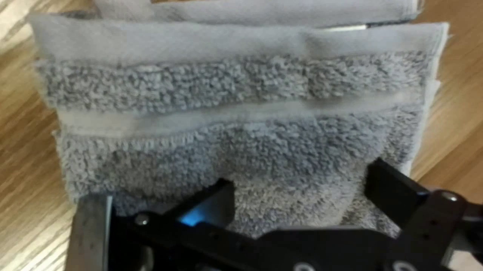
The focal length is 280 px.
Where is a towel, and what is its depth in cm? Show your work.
Position in the image: (267, 106)
Endpoints: (59, 121), (421, 132)
Span in the image = √((421 - 59)² + (132 - 121)²) = 362 px
Real span ≈ 17.1 cm
Depth = focal length × real span / span in the image = 280 × 17.1 / 362 = 13.2 cm
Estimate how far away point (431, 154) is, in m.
0.172
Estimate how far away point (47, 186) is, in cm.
12.3
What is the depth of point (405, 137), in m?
0.144
